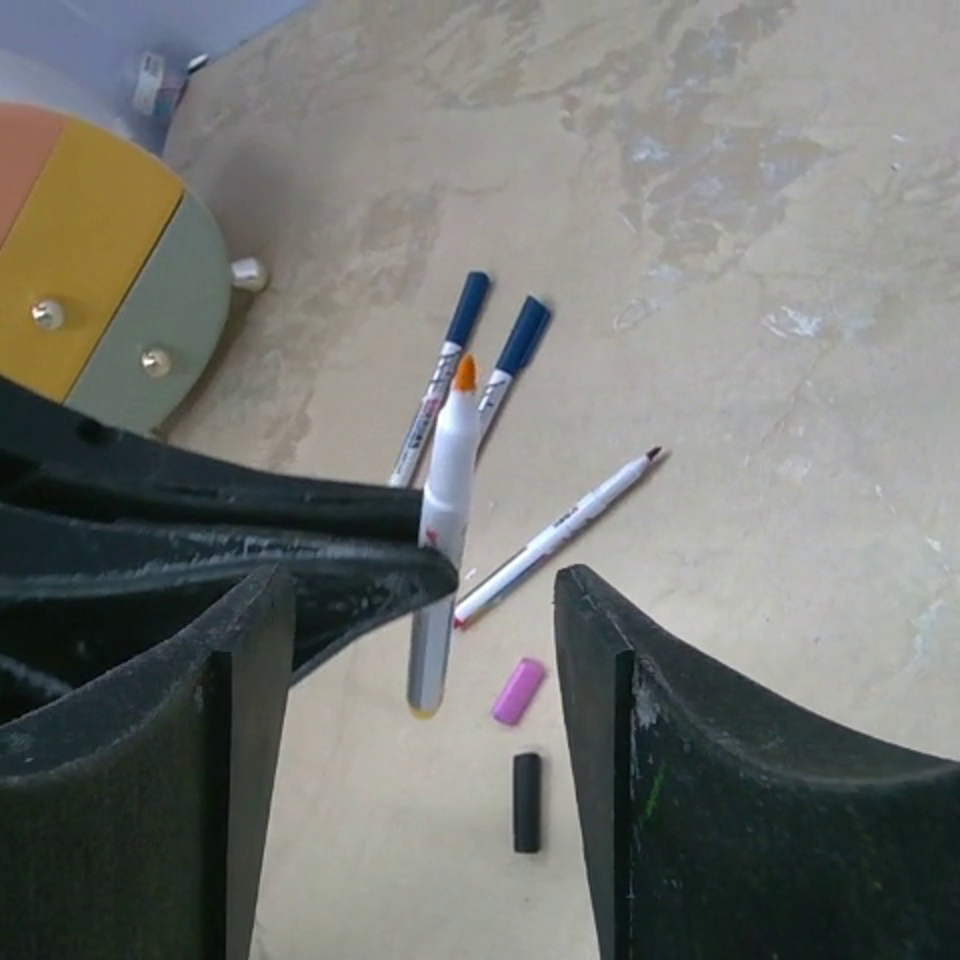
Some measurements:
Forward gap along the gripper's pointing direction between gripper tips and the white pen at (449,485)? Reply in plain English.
I'd say 3.5 centimetres.
